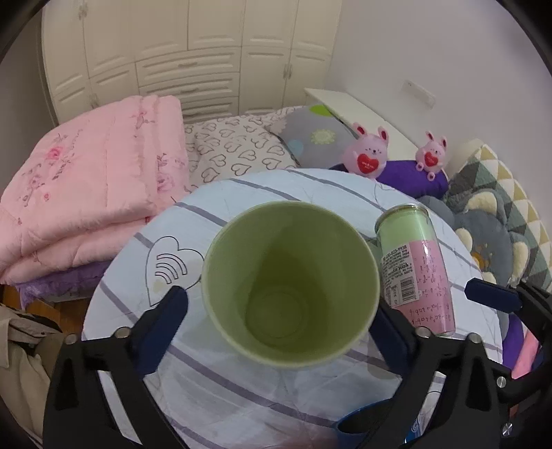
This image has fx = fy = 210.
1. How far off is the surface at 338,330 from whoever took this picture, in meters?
around 0.096 meters
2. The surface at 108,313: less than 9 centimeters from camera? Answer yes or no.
no
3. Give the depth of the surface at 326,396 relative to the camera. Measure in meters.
around 0.128 meters
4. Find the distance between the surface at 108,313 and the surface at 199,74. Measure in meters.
around 1.652 meters
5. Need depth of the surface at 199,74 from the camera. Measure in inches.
around 47.4 inches
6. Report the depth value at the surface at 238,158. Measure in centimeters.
around 96.5 centimeters
